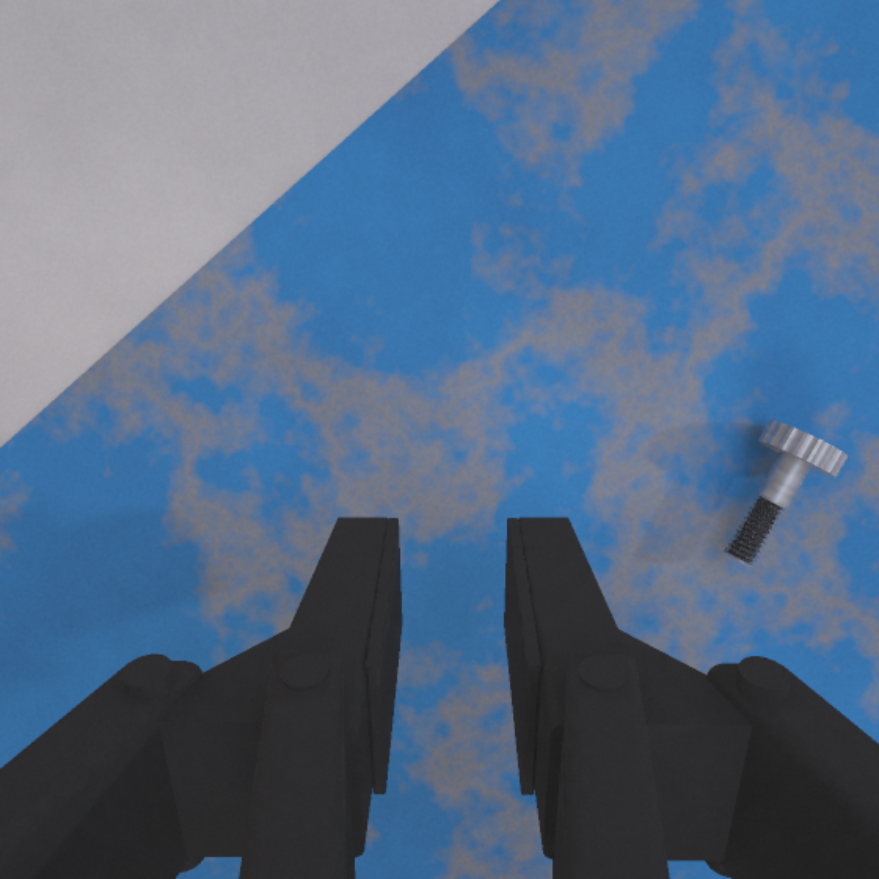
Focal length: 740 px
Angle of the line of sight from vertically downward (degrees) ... 7
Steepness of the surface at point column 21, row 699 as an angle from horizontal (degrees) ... 0
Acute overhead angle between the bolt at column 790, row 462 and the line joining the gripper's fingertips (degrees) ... 63
